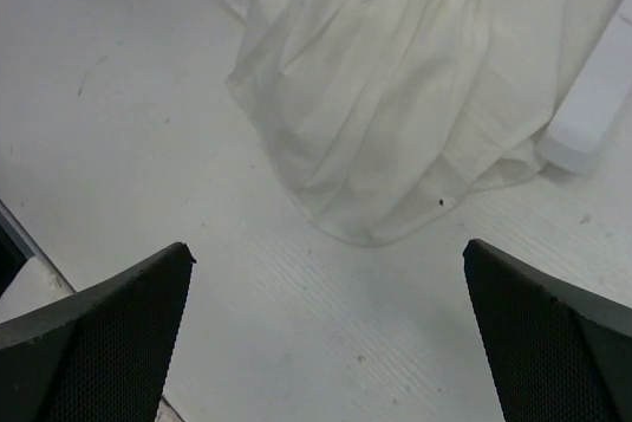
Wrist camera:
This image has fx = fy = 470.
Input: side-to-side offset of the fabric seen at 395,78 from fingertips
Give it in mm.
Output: Roughly 39 millimetres to the right.
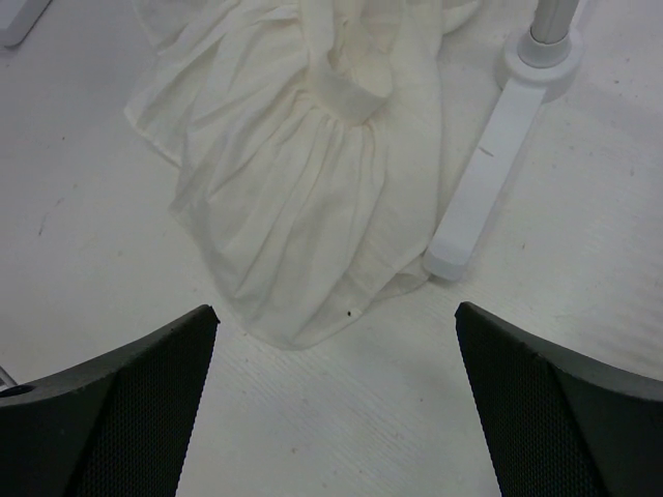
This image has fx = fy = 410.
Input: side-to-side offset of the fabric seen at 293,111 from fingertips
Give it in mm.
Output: Roughly 32 millimetres to the left.
